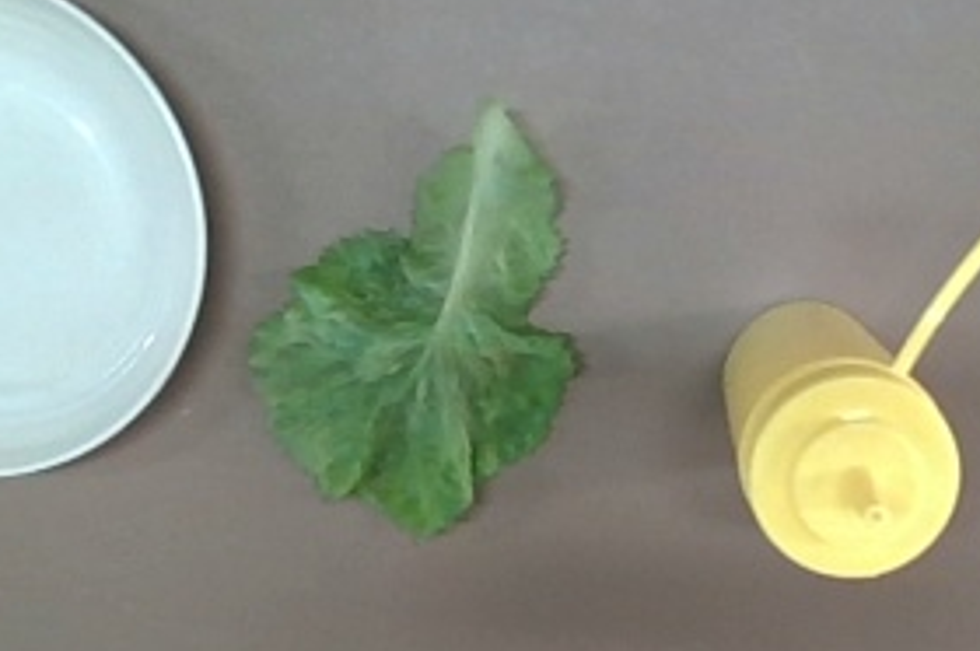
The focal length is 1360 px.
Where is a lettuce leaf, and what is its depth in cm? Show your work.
Pixel: (421, 337)
Opposite edges: (301, 464), (563, 237)
Apparent size = √((563 - 301)² + (464 - 237)²) = 347 px
True size ≈ 14.2 cm
Distance from the camera = focal length · true size / apparent size = 1360 · 14.2 / 347 = 55.7 cm
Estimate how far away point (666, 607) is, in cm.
57.8
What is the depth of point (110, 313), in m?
0.545
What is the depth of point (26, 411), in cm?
55.2
